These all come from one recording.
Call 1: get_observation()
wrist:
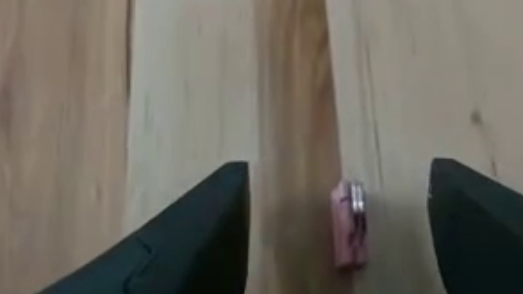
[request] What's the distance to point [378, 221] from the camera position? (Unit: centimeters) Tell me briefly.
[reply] It's about 11.8 cm away.
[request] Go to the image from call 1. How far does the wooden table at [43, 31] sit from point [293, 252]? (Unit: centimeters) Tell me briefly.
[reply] Roughly 7.4 cm.
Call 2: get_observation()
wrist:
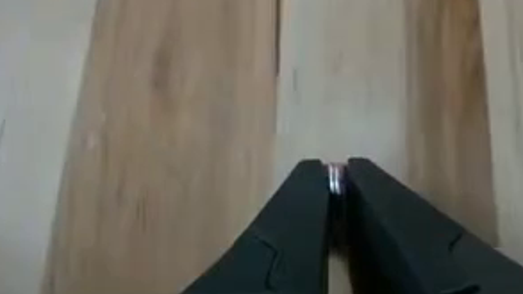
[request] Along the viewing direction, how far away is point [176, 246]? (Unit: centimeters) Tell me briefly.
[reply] Approximately 11.6 cm.
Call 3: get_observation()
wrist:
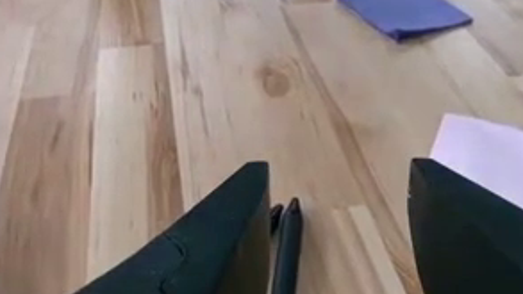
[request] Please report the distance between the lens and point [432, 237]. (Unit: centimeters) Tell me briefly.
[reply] About 9.3 cm from the camera.
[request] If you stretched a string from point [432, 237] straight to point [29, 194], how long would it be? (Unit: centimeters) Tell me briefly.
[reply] Roughly 24.8 cm in a straight line.
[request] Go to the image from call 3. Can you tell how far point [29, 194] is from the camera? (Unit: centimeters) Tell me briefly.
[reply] Its depth is about 29.6 cm.
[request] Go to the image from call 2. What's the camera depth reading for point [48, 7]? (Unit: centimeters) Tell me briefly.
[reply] 13.6 cm, roughly.
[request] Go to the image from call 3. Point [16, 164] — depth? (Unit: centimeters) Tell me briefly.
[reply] Its depth is about 31.1 cm.
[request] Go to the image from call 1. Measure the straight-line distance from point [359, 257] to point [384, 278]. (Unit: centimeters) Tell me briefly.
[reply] Estimated: 0.6 cm.
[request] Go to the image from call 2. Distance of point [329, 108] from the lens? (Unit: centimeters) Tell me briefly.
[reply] It's roughly 12.2 cm from the lens.
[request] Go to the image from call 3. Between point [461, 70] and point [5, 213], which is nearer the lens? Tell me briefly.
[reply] The closer one is point [5, 213].
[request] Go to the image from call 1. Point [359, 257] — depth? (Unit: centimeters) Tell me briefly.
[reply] 11.5 cm.
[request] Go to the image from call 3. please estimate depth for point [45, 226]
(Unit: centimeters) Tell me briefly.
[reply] Somewhere near 28.0 cm.
